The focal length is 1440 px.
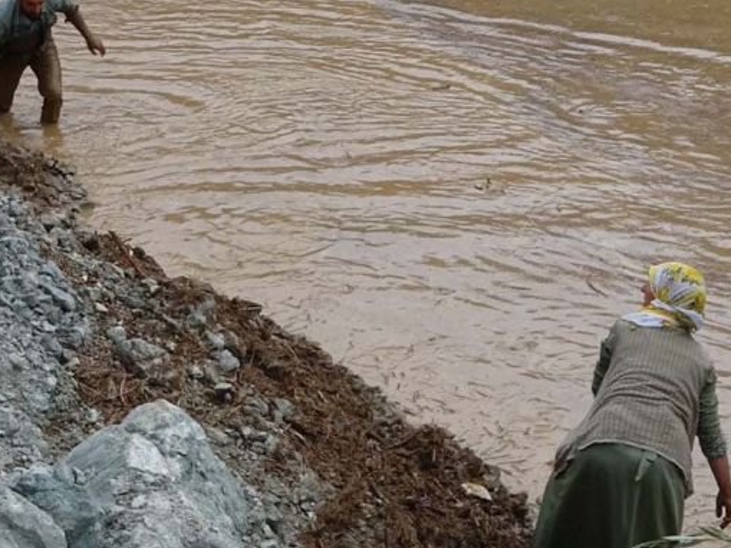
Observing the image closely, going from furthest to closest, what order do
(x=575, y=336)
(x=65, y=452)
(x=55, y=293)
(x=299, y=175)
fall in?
(x=299, y=175) > (x=575, y=336) > (x=55, y=293) > (x=65, y=452)

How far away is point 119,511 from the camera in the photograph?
452cm

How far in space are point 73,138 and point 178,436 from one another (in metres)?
6.55

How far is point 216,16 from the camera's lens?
1431 cm

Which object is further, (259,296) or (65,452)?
(259,296)

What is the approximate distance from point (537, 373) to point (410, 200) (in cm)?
244

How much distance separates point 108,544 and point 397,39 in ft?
33.2

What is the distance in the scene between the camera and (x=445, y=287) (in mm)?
8861

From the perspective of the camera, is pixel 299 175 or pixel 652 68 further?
pixel 652 68

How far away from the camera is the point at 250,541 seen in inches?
200

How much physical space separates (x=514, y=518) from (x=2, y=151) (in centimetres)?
501

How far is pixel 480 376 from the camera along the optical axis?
7888 millimetres

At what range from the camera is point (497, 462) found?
7129mm

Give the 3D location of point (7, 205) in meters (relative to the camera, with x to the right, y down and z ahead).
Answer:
(-1.92, -0.37, 7.68)

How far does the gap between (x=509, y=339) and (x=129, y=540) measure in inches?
167

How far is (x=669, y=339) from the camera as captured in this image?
554 cm

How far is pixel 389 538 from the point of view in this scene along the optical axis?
5623 millimetres

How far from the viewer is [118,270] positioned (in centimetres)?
719

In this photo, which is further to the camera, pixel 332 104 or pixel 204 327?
pixel 332 104

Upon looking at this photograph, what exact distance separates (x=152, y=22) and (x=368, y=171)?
174 inches

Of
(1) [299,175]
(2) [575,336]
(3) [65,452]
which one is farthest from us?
(1) [299,175]

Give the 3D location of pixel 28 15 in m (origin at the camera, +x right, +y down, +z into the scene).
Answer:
(-2.51, -1.93, 10.64)

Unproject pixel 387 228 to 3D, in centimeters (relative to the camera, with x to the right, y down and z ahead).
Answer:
(14, -30, 960)
